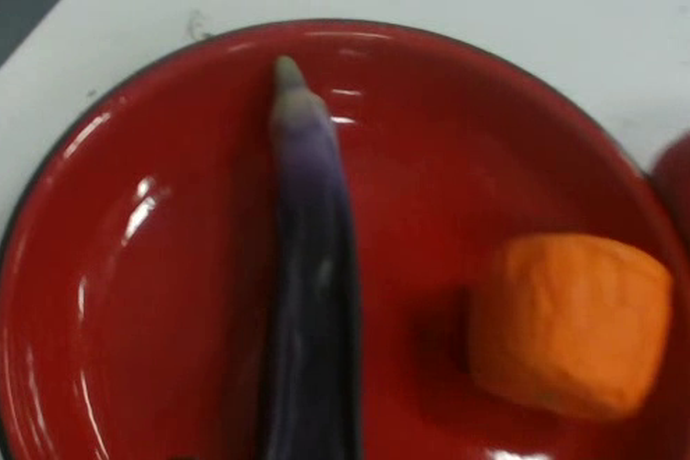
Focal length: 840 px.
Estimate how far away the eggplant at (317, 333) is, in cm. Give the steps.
True span ≈ 2.9 cm
Opposite edges: (269, 333), (358, 333)
Span in the image = 358 - 269 = 89 px
Depth = focal length * true span / span in the image = 840 * 2.9 / 89 = 27.4 cm
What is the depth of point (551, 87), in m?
0.329
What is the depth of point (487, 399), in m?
0.305
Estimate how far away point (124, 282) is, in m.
0.315
